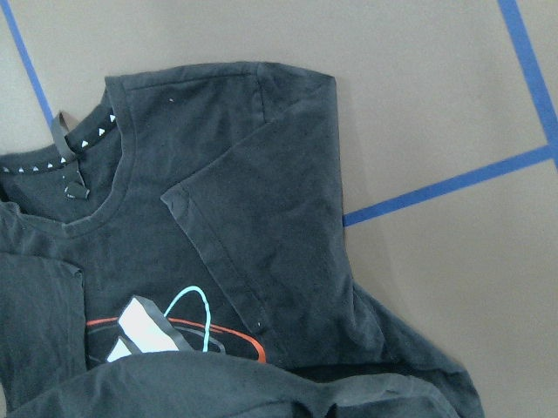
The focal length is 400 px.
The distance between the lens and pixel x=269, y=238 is 13.3 in.
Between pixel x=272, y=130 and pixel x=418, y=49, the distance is 4.9 in.
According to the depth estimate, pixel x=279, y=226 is 13.2 in from the camera.
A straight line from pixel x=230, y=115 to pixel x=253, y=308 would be 6.6 in long.
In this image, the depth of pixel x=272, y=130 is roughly 12.9 in.
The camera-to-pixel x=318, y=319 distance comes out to 13.2 in.
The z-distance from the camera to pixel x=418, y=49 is 11.4 in.
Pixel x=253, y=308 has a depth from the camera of 13.8 in.
